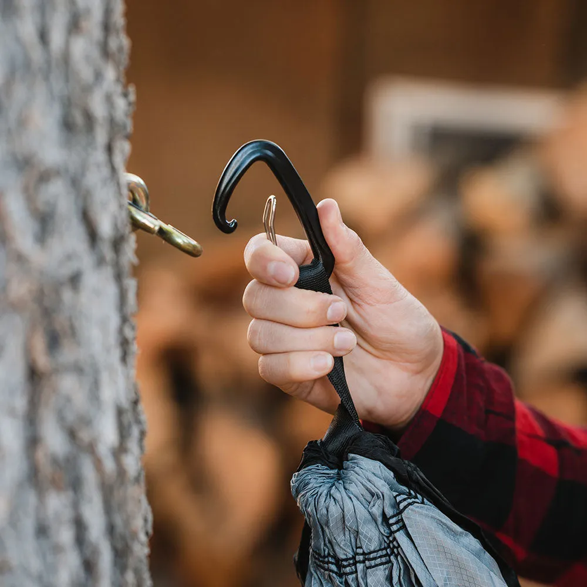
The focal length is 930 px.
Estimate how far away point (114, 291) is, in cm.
39.9
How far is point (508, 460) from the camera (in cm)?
59.3
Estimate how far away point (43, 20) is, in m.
0.37
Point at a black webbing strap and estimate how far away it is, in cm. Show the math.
Location: (337, 373)
Edge pixels: (313, 260), (344, 445)
Size in the image = sqrt((344 - 313)**2 + (445 - 260)**2) = 188 px
Real size ~ 9.8 cm
Depth = focal length * real size / size in the image = 930 * 9.8 / 188 = 48.5 cm
